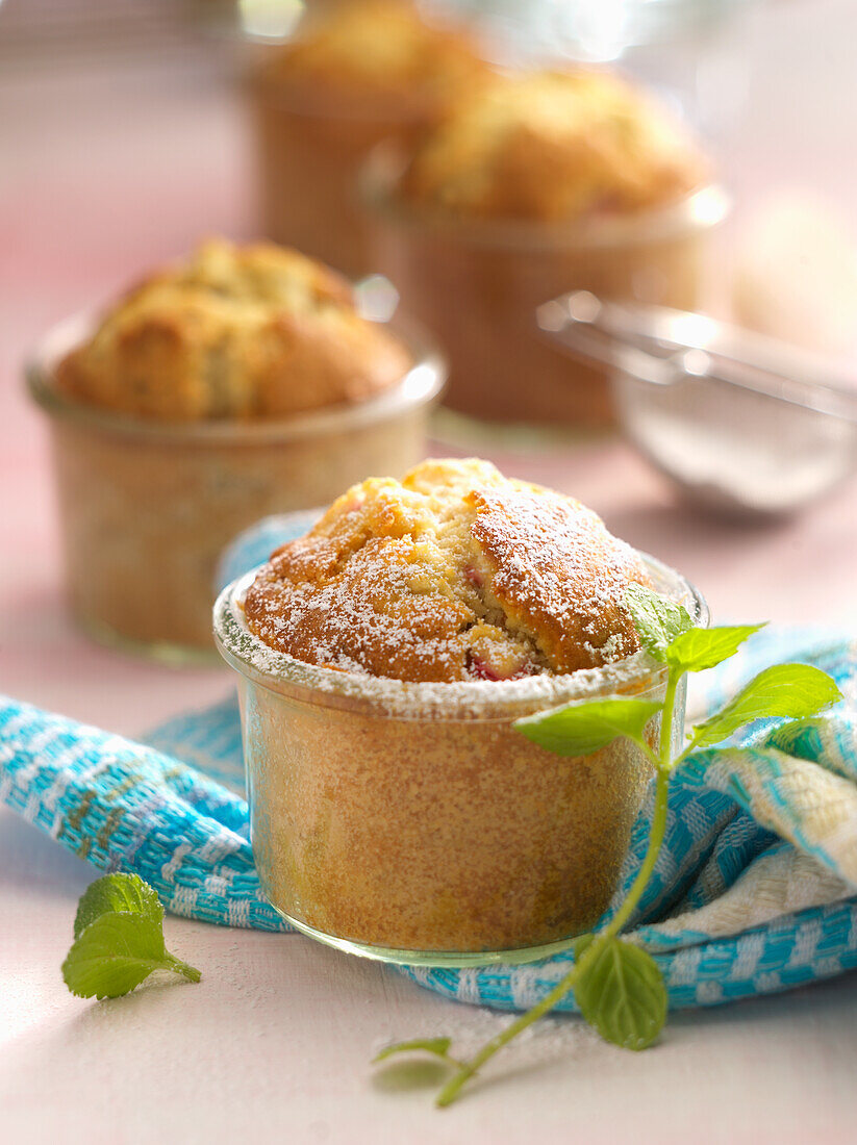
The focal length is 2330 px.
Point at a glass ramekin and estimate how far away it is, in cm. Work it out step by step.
Location: (434, 802)
Edges: (249, 774), (630, 829)
Span in pixels = √((630 − 249)² + (829 − 774)²) = 385 px
Actual span ≈ 6.8 cm
Depth = focal length × actual span ÷ span in pixels = 2330 × 6.8 ÷ 385 = 41.2 cm
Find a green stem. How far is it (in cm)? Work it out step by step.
Location: (607, 929)
Edges: (449, 1103), (676, 678)
Span in pixels = √((676 − 449)² + (1103 − 678)²) = 482 px
Actual span ≈ 8.2 cm
Depth = focal length × actual span ÷ span in pixels = 2330 × 8.2 ÷ 482 = 39.6 cm
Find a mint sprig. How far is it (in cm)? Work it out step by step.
Location: (590, 728)
Edges: (448, 1102), (723, 627)
Span in pixels = √((723 − 448)² + (1102 − 627)²) = 549 px
Actual span ≈ 9.5 cm
Depth = focal length × actual span ÷ span in pixels = 2330 × 9.5 ÷ 549 = 40.3 cm
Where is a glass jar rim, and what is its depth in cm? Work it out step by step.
Location: (434, 694)
Edges: (235, 670), (664, 670)
Span in pixels = 664 − 235 = 429 px
Actual span ≈ 7.5 cm
Depth = focal length × actual span ÷ span in pixels = 2330 × 7.5 ÷ 429 = 40.7 cm
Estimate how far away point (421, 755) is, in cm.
40.3
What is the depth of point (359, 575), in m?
0.427
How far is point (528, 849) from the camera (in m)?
0.410
